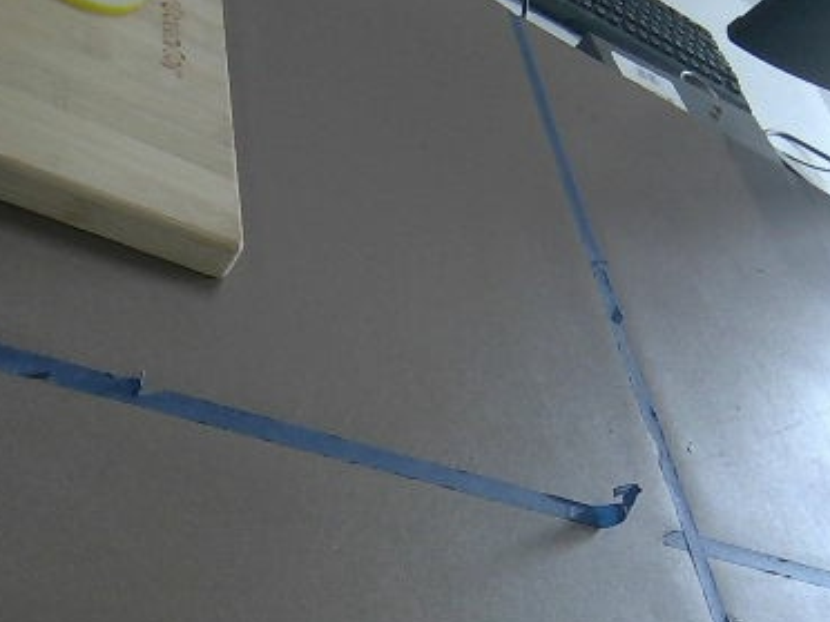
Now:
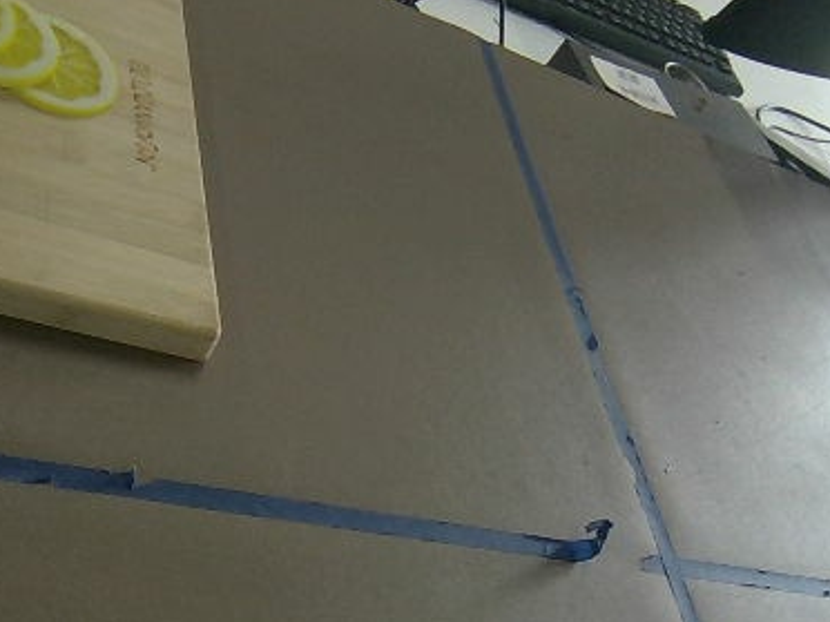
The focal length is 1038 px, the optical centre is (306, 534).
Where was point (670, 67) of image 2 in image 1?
[685, 76]
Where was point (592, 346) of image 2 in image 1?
[616, 319]
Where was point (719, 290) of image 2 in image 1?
[739, 283]
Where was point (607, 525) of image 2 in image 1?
[635, 490]
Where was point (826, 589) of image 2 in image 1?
out of view
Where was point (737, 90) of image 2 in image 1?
[746, 109]
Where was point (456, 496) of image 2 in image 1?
[477, 447]
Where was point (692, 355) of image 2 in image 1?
[714, 341]
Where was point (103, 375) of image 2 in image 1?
[112, 277]
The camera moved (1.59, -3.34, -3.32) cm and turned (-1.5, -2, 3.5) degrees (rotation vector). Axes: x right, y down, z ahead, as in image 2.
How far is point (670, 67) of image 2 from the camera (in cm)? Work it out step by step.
Same point in image 1: (685, 76)
Lens distortion: small
With the camera's turn undone = (685, 76) rotated by (1.5, 2, -3.5) degrees = (701, 13)
Shift in y = 13 − 67 = -54 px
Pixels from centre = 13 − 534 = -521 px
Depth = (focal length × move down − pixels from centre × move ahead) ÷ shift = (1038 × (-3.34) − (-521) × (-3.32)) ÷ (-54) = (-3466.92 − 1729.72) ÷ (-54) = -5196.64 ÷ (-54) = 96.2 cm
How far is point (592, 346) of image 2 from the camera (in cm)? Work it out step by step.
Same point in image 1: (616, 319)
Lens distortion: small
With the camera's turn undone = (616, 319) rotated by (1.5, 2, -3.5) degrees = (643, 268)
Shift in y = 268 − 346 = -78 px
Pixels from centre = 268 − 534 = -266 px
Depth = (focal length × move down − pixels from centre × move ahead) ÷ shift = (1038 × (-3.34) − (-266) × (-3.32)) ÷ (-78) = (-3466.92 − 883.12) ÷ (-78) = -4350.04 ÷ (-78) = 55.8 cm
